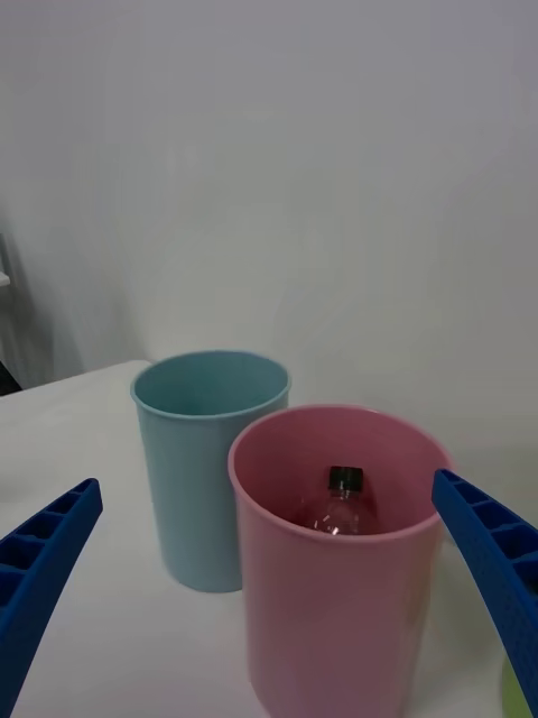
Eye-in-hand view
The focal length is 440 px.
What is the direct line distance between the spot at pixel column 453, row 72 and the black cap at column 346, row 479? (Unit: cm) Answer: Roughly 37.6 centimetres in a straight line.
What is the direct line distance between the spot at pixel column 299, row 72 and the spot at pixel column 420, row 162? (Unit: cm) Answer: Roughly 20.0 centimetres in a straight line.
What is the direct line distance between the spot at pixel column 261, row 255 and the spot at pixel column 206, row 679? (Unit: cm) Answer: Roughly 51.8 centimetres in a straight line.
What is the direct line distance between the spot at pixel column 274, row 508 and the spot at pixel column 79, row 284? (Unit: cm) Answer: Roughly 113.9 centimetres in a straight line.
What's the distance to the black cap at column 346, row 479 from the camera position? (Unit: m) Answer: I'd estimate 0.385 metres.
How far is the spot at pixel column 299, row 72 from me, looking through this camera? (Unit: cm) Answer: 51.5 centimetres.
